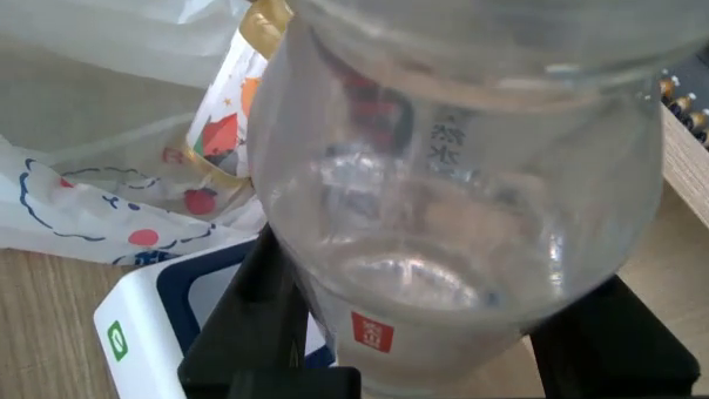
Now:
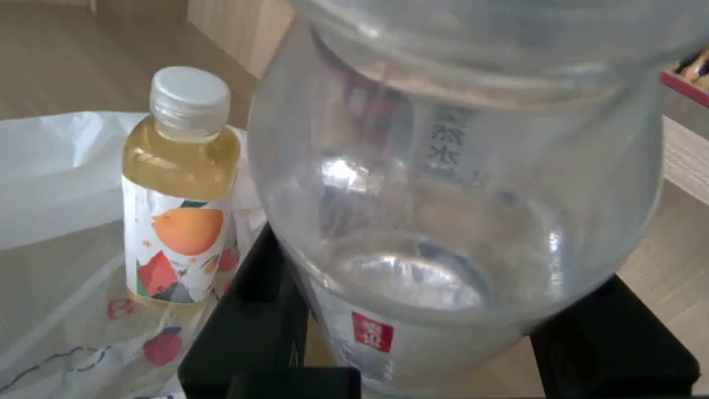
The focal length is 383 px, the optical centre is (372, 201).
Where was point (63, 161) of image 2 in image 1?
[171, 14]
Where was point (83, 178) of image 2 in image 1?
[179, 37]
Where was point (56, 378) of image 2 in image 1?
[107, 185]
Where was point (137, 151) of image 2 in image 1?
[256, 18]
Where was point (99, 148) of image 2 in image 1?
[202, 16]
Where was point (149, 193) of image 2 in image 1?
[252, 56]
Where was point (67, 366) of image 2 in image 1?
[117, 181]
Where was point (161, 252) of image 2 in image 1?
[232, 116]
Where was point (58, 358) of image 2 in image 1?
[111, 171]
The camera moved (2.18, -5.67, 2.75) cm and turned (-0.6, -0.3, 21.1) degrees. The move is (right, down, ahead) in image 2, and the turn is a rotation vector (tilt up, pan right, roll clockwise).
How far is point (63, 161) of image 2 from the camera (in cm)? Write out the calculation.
In image 1: (171, 14)
Lens distortion: small
Corrected for the turn = (171, 14) rotated by (0.6, 0.3, -21.1) degrees = (118, 95)
Shift in y = 95 − 161 = -66 px
Pixels from centre = 95 − 201 = -106 px
Depth = (focal length × move down − pixels from centre × move ahead) / shift = (383 × (-5.67) − (-106) × 2.75) / (-66) = (-2171.61 − (-291.5)) / (-66) = -1880.11 / (-66) = 28.5 cm
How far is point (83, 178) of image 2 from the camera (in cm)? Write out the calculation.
In image 1: (179, 37)
Lens distortion: small
Corrected for the turn = (179, 37) rotated by (0.6, 0.3, -21.1) degrees = (134, 113)
Shift in y = 113 − 178 = -65 px
Pixels from centre = 113 − 201 = -88 px
Depth = (focal length × move down − pixels from centre × move ahead) / shift = (383 × (-5.67) − (-88) × 2.75) / (-65) = (-2171.61 − (-242)) / (-65) = -1929.61 / (-65) = 29.7 cm
